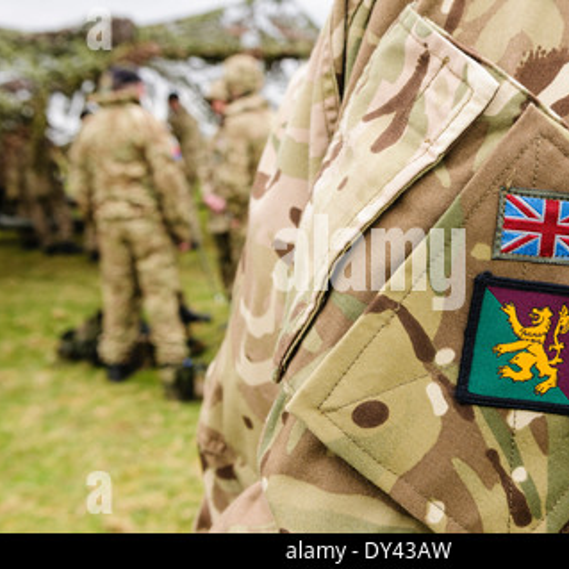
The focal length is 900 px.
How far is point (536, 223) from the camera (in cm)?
148.1
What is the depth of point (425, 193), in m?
1.502
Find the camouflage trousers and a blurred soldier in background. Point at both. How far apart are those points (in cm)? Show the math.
Camouflage trousers: at (140, 288), depth ≈ 505.7 cm
Blurred soldier in background: at (134, 229), depth ≈ 482.2 cm
Difference in the image plane ≈ 31.7 cm
Depth difference = 505.7 - 482.2 = 23.5 cm
Distance = √(difference in the image plane² + depth difference²) = √(31.7² + 23.5²) = 39.5 cm
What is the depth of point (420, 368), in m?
1.491
